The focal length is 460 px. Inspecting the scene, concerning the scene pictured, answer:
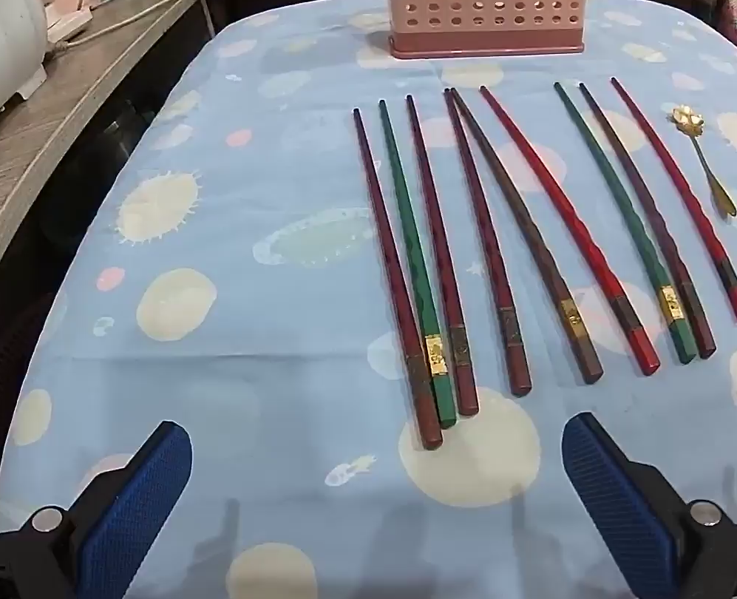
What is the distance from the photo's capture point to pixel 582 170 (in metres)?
0.25

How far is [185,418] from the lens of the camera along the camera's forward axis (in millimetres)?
187

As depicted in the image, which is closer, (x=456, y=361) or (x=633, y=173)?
(x=456, y=361)

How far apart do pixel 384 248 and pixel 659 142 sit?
210 mm

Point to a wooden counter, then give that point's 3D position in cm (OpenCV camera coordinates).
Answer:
(3, 163), at (-26.7, -9.7, 24.1)

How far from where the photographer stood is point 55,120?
0.26 metres

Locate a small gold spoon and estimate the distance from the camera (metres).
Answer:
(705,159), 0.245 metres

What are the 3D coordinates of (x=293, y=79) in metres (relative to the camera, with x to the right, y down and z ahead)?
(-0.065, -0.189, 0.357)

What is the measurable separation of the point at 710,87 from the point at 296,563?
1.576ft

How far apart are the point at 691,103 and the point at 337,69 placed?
0.31 m

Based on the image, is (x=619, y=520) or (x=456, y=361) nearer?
(x=619, y=520)

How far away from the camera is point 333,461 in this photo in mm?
169

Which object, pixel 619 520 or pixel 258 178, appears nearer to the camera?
pixel 619 520

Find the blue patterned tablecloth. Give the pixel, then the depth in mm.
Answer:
[299, 547], 150 mm

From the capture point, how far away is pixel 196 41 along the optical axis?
24.50 inches

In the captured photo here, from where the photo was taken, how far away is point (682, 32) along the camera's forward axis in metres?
0.39

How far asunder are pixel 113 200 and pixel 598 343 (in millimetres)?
325

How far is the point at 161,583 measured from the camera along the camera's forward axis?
0.465 ft

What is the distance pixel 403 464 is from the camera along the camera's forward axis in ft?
0.54

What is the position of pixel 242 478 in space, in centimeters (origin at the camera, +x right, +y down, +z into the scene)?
(-5.1, 7.2, 16.8)
